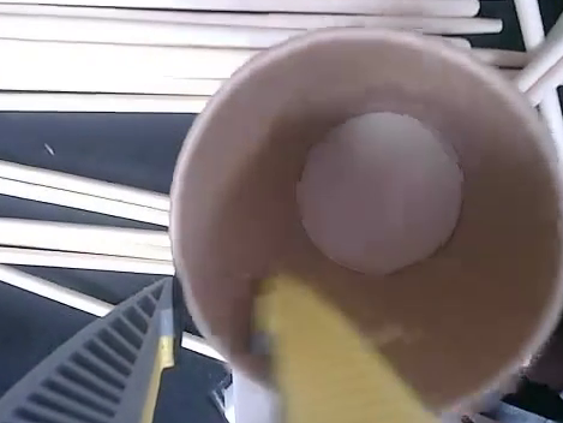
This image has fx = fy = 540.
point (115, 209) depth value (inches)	7.9
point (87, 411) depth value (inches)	3.4
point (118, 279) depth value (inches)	8.5
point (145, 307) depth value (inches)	4.6
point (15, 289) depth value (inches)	8.4
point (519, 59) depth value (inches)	7.5
